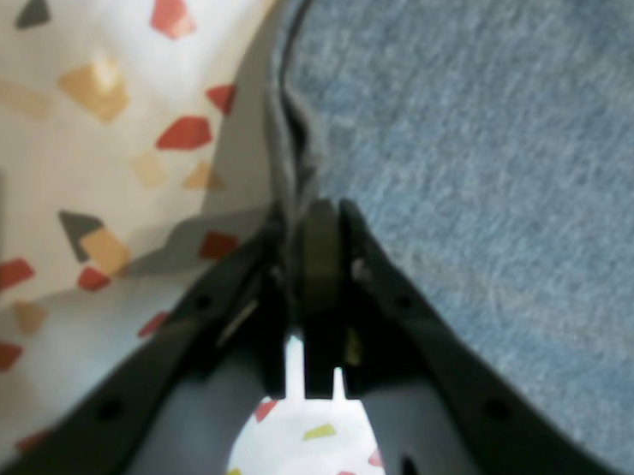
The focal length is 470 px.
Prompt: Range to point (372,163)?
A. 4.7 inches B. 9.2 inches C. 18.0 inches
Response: A

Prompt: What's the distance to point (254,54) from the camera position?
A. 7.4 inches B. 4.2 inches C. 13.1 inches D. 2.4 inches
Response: B

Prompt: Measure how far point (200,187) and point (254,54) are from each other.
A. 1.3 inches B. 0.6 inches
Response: A

